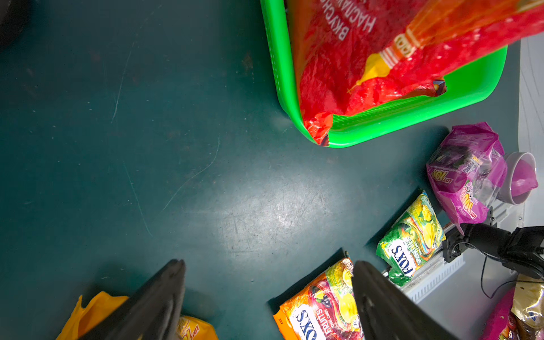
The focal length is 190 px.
So the gripper's too close to the basket at <471, 83> — which way should it move in the image, up or down?

down

Which lateral direction should the end effector move to get clear of the purple bag at <467, 164>?

left

With respect to the purple bag at <467, 164>, what is the relative position of the red bag at <373, 50> along the camera's left/right, up/down and forward/back axes? Measure in metres.

0.294 to the left, 0.071 up and 0.220 back

relative to the camera, is the basket at <471, 83> farther or closer than the red bag at <373, 50>?

farther

Tell me: right or left, which direction moves the gripper toward the basket at <471, 83>?

right

